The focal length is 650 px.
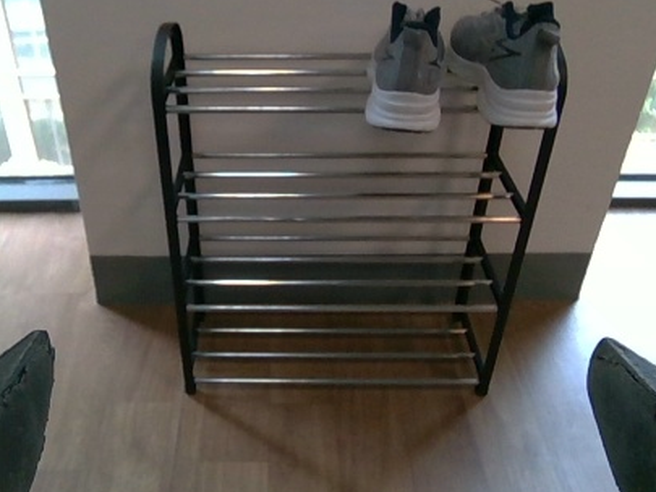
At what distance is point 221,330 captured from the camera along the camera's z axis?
42.67 inches

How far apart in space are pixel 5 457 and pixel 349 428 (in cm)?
93.2

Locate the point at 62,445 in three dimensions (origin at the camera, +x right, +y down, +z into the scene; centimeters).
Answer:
(-38.6, 29.1, 91.9)

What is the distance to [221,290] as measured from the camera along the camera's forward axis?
1.099 m

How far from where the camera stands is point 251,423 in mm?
973

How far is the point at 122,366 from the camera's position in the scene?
1045 millimetres

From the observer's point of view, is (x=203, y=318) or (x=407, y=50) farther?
(x=203, y=318)

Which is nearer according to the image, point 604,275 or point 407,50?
point 407,50

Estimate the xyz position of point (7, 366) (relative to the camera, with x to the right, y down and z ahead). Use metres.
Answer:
(-0.043, 0.016, 0.083)

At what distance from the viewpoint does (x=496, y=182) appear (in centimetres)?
105.0

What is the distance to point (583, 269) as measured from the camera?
1203 mm

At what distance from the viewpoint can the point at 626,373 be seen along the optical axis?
9.6 centimetres

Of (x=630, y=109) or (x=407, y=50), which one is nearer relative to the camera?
(x=407, y=50)

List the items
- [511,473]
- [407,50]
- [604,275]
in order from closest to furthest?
[407,50], [511,473], [604,275]

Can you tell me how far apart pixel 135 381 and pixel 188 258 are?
0.709 feet

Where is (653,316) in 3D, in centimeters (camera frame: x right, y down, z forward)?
(58.9, 12.6, 123.2)

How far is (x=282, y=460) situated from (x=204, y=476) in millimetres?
111

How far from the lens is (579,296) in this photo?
1.258 meters

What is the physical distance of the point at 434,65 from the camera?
728 mm

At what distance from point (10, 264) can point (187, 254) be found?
0.463m

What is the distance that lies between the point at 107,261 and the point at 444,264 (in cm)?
58.6

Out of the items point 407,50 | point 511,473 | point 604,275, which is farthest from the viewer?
point 604,275

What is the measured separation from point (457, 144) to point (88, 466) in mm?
716
